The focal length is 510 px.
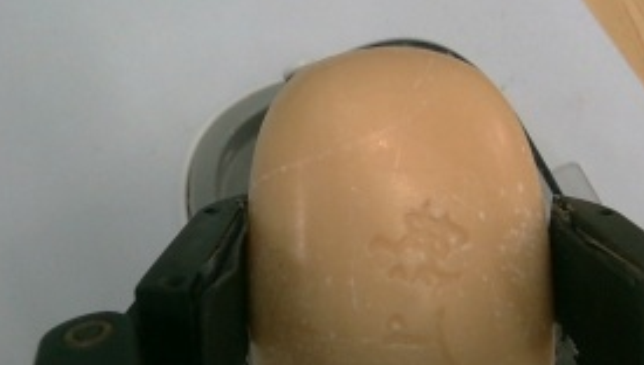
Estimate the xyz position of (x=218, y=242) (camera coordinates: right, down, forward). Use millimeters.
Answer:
(-16, 10, 82)

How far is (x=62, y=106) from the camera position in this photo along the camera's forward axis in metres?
0.176

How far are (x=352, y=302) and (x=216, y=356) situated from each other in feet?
0.070

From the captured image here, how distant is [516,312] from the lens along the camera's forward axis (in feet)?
0.261

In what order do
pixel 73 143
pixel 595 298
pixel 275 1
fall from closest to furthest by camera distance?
pixel 595 298 < pixel 73 143 < pixel 275 1

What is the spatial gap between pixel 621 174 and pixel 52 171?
201 millimetres

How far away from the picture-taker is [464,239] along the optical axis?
0.257ft

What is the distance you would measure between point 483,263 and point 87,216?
13.3 centimetres

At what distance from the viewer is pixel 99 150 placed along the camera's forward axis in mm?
173

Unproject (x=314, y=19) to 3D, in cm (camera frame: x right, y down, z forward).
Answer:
(-0.2, -6.1, 19.3)

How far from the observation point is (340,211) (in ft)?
0.262

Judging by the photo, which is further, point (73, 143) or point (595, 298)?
point (73, 143)

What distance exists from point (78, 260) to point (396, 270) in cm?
12.3

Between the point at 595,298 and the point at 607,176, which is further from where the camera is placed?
the point at 607,176

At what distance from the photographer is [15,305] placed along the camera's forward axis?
0.519ft

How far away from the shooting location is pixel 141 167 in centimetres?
17.3

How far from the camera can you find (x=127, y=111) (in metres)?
0.178

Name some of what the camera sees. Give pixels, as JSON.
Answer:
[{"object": "soap dish", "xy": [216, 146]}]
